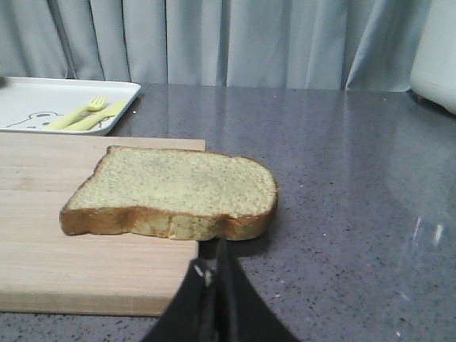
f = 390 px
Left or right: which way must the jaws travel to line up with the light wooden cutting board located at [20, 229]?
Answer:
Left.
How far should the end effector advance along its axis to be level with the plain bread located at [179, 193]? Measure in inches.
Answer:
6.2 in.
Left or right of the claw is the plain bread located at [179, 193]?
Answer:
Left.
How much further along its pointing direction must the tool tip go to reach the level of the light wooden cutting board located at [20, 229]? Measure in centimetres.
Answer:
13.1 cm.
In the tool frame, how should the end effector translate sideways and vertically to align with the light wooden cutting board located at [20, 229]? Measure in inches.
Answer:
Left by 5.0 in; down by 2.0 in.
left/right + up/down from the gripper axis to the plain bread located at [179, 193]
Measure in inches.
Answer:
Left by 0.9 in; down by 1.4 in.
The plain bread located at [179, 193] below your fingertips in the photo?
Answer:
No.
